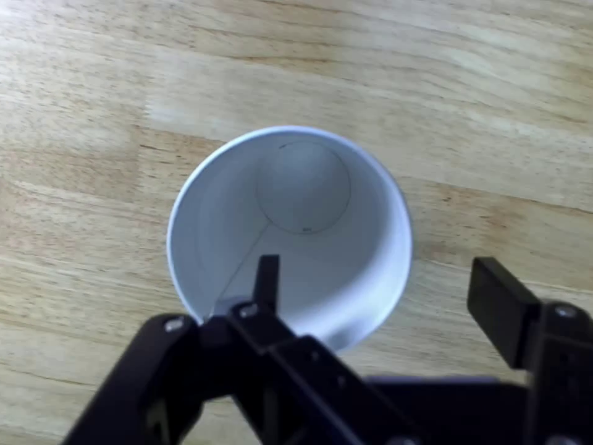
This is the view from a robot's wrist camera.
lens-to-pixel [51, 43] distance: 28 cm
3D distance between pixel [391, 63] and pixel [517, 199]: 12 cm
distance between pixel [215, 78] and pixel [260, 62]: 3 cm
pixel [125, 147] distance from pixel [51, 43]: 8 cm
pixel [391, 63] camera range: 27 cm
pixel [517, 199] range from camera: 29 cm
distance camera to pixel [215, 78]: 28 cm
